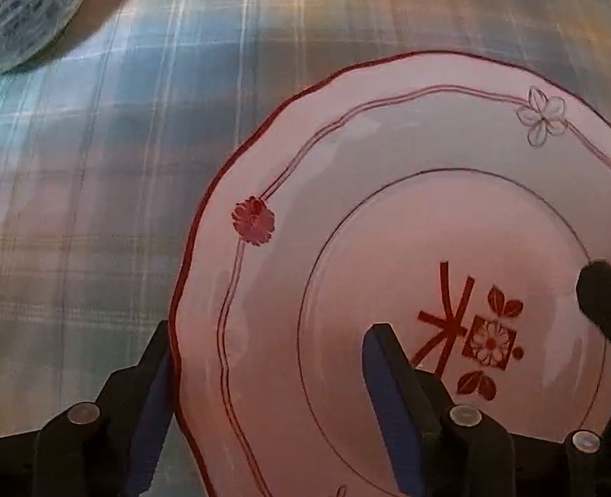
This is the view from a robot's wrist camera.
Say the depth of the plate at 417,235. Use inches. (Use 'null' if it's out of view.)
5.3

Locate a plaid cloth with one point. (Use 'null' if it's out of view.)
270,11

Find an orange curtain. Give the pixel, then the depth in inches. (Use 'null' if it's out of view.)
null

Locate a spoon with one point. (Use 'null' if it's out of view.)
null

